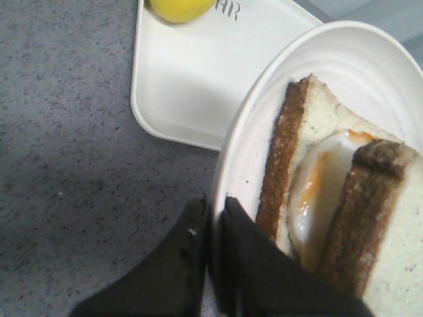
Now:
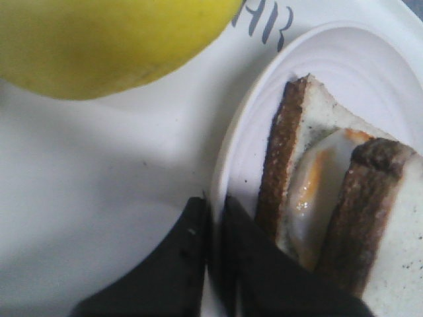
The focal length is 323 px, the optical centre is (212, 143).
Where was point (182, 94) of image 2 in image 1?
[198, 33]
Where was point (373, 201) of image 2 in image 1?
moved
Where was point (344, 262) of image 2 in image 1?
moved
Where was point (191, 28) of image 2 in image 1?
out of view
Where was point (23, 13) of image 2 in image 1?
out of view
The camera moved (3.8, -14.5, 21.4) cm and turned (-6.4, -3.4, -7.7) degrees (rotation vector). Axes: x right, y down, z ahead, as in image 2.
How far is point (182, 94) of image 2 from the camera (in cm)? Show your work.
Same point in image 1: (198, 33)
Lens distortion: small
With the camera's turn undone = (198, 33) rotated by (6.4, 3.4, 7.7) degrees = (235, -9)
Shift in y = -9 − 94 = -103 px
Pixels from centre = -9 − 143 = -152 px
Depth = (focal length × move down − pixels from centre × move ahead) / shift = (323 × (-14.5) − (-152) × 21.4) / (-103) = (-4683.5 − (-3252.8)) / (-103) = -1430.7 / (-103) = 13.9 cm
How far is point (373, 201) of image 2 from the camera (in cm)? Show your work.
Same point in image 1: it moved, so can't triangulate
Depth by eye ≈ 11.7 cm
